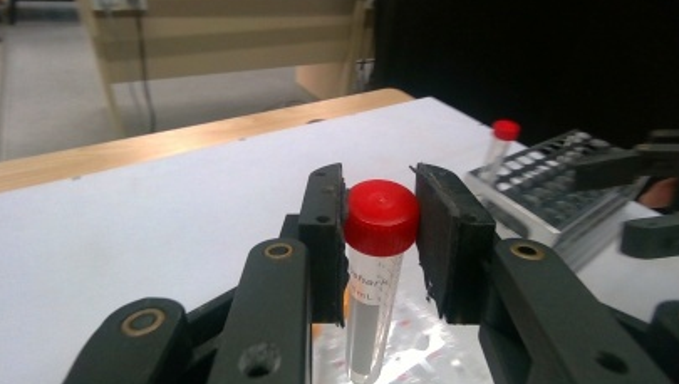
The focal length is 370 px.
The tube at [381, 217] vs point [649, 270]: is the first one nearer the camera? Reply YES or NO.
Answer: YES
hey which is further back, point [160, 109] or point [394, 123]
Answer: point [160, 109]
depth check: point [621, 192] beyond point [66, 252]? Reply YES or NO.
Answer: YES
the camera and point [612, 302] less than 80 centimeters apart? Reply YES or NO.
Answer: YES
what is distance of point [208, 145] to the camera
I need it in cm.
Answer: 52.4 centimeters
